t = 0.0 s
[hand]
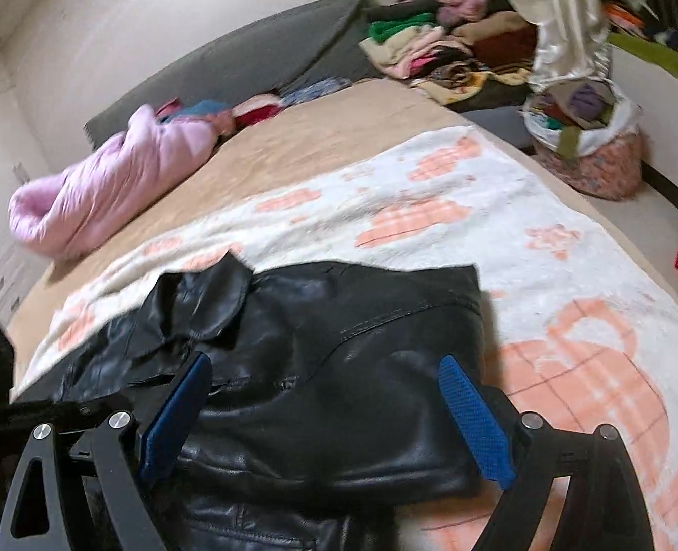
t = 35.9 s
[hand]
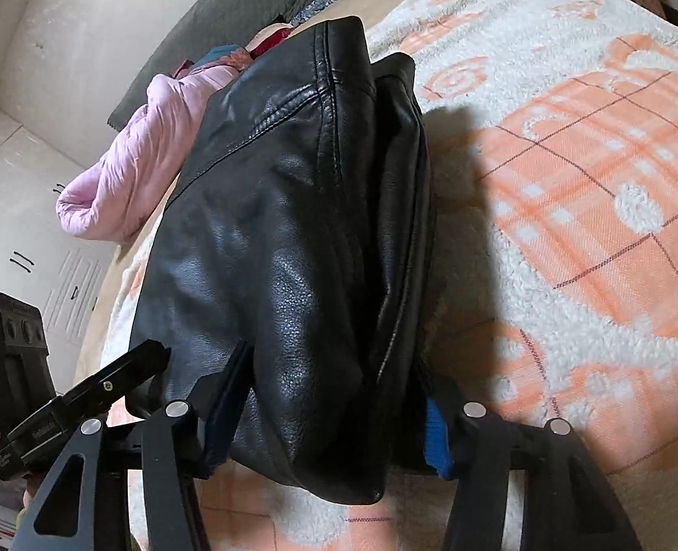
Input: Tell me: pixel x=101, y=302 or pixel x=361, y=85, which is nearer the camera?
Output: Pixel x=361, y=85.
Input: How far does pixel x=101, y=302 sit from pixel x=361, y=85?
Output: Approximately 52.1 inches.
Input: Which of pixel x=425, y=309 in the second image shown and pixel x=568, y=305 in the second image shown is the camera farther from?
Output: Pixel x=425, y=309 in the second image shown.
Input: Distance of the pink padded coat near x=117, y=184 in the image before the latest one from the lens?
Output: Approximately 31.7 inches.
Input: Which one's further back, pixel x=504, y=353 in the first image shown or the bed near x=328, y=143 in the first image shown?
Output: The bed near x=328, y=143 in the first image shown.
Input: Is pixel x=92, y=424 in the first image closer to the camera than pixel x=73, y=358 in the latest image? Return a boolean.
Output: True
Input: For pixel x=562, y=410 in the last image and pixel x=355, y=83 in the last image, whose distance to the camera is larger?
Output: Pixel x=355, y=83 in the last image.
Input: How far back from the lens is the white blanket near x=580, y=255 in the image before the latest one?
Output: Approximately 9.6 inches.
